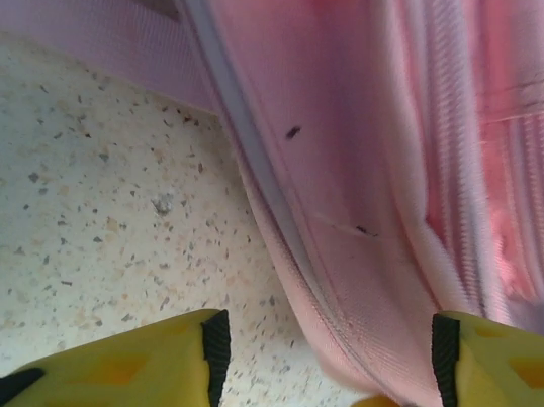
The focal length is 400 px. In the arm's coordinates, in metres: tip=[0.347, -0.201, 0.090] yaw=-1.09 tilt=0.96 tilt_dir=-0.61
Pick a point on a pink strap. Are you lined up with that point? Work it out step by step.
Pink strap: at (55, 5)
Spot straight below the gripper: (160, 269)
Error right in the image ≈ -0.029 m
Error up in the image ≈ 0.084 m
Image right, in the arm's axes = (cos(yaw), sin(yaw)) = (cos(-1.09), sin(-1.09)) = (0.462, -0.887)
Image up, in the arm's axes = (-sin(yaw), cos(yaw)) = (0.887, 0.462)
Move = error right × image right + error up × image up = -0.029 × (0.462, -0.887) + 0.084 × (0.887, 0.462) = (0.061, 0.065) m
New position = tip + move = (0.347, -0.201) + (0.061, 0.065) = (0.408, -0.136) m
Distance to move = √(0.061² + 0.065²) = 0.089 m
Lined up (within 0.02 m)? 0.089 ≥ 0.02, so no
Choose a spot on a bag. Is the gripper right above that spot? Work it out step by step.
Bag: at (402, 91)
Spot straight below the gripper: (160, 269)
Error right in the image ≈ 0.035 m
Error up in the image ≈ 0.061 m
Image right, in the arm's axes = (cos(yaw), sin(yaw)) = (cos(-1.09), sin(-1.09)) = (0.462, -0.887)
Image up, in the arm's axes = (-sin(yaw), cos(yaw)) = (0.887, 0.462)
Move = error right × image right + error up × image up = 0.035 × (0.462, -0.887) + 0.061 × (0.887, 0.462) = (0.070, -0.003) m
New position = tip + move = (0.347, -0.201) + (0.070, -0.003) = (0.417, -0.204) m
Distance to move = √(0.070² + (-0.003)²) = 0.070 m
Lined up (within 0.02 m)? 0.070 ≥ 0.02, so no
